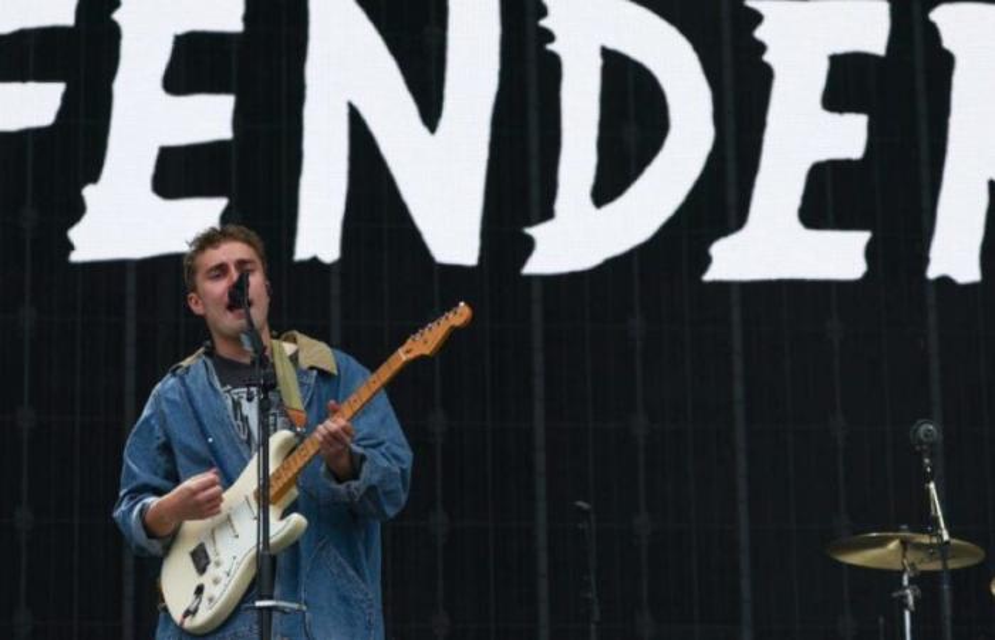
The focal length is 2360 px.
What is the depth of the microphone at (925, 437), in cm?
1388.3
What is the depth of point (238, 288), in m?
8.66
